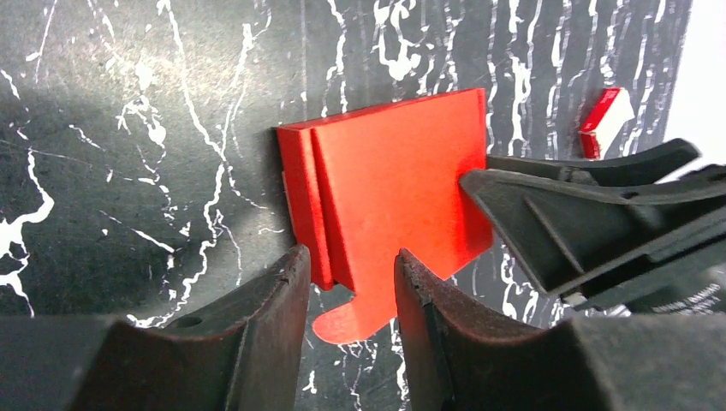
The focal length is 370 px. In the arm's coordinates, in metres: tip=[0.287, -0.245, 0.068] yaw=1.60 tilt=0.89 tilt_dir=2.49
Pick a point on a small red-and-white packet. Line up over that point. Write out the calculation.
Small red-and-white packet: pixel (611, 113)
Where the gripper would land: (306, 233)
Error right in the picture: about 0.350 m
Error up in the picture: about 0.064 m
Picture right, in the arm's axes = (cos(yaw), sin(yaw)) = (cos(1.60), sin(1.60)) = (-0.029, 1.000)
Picture up, in the arm's axes = (-sin(yaw), cos(yaw)) = (-1.000, -0.029)
Move = error right * picture right + error up * picture up = 0.350 * (-0.029, 1.000) + 0.064 * (-1.000, -0.029) = (-0.074, 0.348) m
Goal = tip + move = (0.287, -0.245) + (-0.074, 0.348) = (0.213, 0.103) m
Distance to move = sqrt((-0.074)^2 + 0.348^2) = 0.356 m
Already lined up (within 0.02 m)? 0.356 >= 0.02, so no
